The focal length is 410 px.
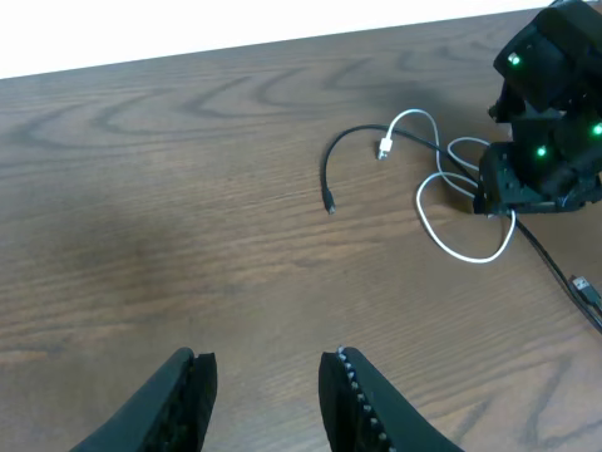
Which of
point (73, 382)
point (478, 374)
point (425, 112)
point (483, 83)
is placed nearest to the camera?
point (73, 382)

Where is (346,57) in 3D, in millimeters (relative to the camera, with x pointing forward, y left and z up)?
(622, -68, 255)

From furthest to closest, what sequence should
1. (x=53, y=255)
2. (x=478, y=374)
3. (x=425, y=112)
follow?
(x=425, y=112) > (x=478, y=374) > (x=53, y=255)

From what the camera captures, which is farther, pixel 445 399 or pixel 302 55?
pixel 302 55

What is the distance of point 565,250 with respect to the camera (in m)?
0.518

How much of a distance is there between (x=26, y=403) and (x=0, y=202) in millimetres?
204

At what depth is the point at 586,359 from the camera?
0.448 meters

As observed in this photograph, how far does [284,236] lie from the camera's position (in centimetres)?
44.2

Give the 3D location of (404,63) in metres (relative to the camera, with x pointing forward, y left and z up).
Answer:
(0.644, -0.159, 0.252)

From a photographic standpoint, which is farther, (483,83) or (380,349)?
(483,83)

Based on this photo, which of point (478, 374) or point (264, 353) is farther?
point (478, 374)

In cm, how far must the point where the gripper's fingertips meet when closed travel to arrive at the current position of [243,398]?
28.5

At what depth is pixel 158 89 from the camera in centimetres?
51.1

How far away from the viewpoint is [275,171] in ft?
1.589

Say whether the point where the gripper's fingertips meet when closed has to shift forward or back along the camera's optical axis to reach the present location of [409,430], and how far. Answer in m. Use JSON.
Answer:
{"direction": "back", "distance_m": 0.033}

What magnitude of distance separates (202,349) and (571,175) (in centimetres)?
36.2

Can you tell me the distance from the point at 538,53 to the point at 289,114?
28.6 cm

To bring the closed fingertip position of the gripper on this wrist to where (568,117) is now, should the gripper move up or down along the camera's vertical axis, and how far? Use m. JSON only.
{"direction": "up", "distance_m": 0.123}

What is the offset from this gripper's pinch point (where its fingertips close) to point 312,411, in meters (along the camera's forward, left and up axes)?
(0.265, -0.018, -0.129)

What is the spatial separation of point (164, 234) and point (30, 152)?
182 mm

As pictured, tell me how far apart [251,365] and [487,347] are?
0.242m

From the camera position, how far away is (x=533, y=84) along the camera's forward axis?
345mm

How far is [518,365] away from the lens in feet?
1.400

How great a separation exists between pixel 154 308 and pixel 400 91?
458mm

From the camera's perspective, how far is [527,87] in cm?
34.9

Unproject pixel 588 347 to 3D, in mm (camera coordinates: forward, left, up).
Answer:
(456, -306, -129)

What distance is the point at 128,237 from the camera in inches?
15.83
